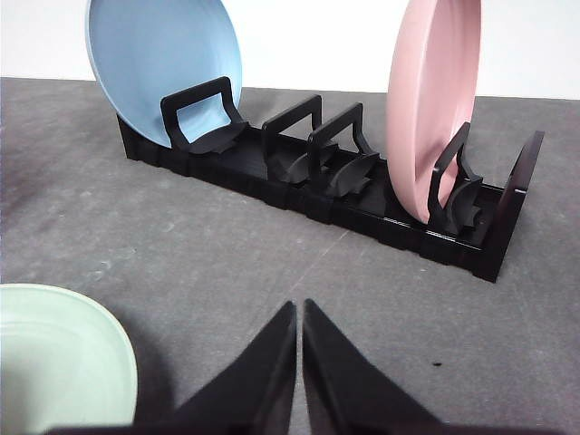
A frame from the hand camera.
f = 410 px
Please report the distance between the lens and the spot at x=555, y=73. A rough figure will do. 0.64 meters
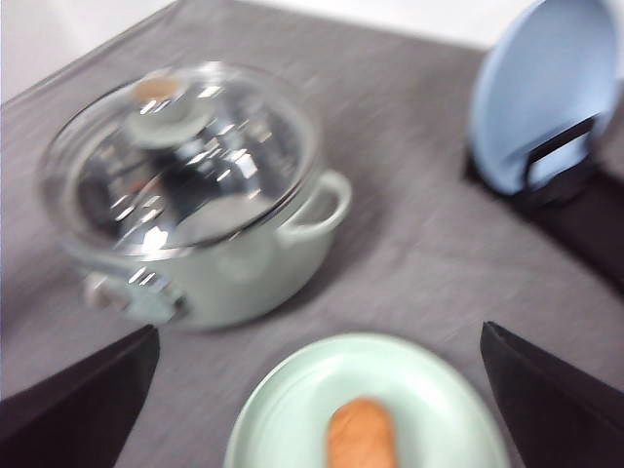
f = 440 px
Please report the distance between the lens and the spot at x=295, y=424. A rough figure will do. 0.36 meters
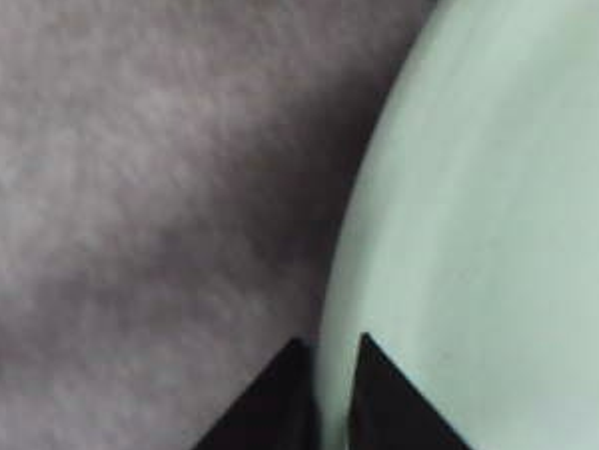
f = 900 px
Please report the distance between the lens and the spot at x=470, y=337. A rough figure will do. 0.14 meters
